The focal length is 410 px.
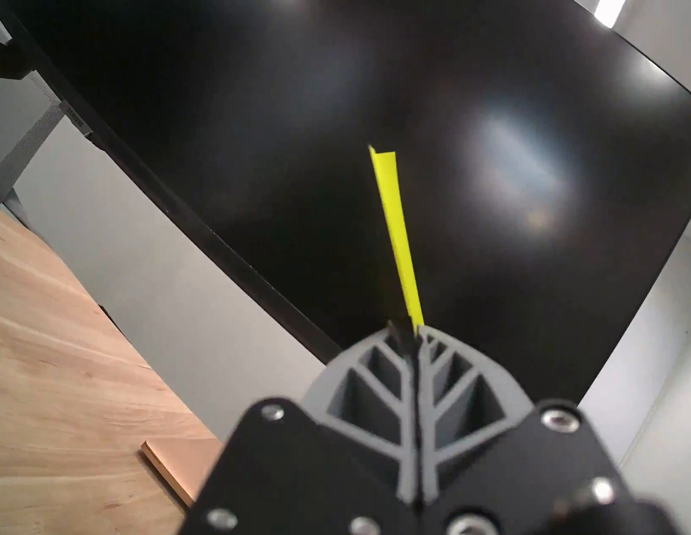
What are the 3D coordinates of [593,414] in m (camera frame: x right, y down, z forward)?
(1.399, 0.878, 2.170)

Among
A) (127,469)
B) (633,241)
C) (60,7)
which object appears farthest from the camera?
(127,469)

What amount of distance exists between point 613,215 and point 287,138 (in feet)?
0.797

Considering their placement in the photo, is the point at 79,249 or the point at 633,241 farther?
the point at 79,249

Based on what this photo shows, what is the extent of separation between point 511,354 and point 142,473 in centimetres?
38.1

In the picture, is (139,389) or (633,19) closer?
(139,389)

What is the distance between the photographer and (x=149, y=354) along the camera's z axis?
8.780ft

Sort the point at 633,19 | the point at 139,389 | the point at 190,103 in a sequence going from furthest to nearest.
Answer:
1. the point at 633,19
2. the point at 139,389
3. the point at 190,103

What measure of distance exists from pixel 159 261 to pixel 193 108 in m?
2.806

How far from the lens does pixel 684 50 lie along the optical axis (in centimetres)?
153.5

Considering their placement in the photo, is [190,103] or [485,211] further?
[190,103]

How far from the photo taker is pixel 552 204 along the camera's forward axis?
27.0cm

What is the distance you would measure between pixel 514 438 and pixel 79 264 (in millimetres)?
3168

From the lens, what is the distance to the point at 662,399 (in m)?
2.052

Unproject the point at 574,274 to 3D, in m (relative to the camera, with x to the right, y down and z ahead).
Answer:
(0.156, 0.007, 0.262)

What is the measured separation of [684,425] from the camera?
1704 mm

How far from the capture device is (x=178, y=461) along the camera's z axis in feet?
1.554

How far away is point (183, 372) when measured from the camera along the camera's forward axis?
8.553 feet

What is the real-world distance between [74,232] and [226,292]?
1035mm

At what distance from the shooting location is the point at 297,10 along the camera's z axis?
30.3 cm

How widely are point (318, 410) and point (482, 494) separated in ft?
0.110

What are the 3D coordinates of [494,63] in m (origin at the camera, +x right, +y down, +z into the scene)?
(0.113, -0.158, 0.288)

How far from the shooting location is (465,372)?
94 mm
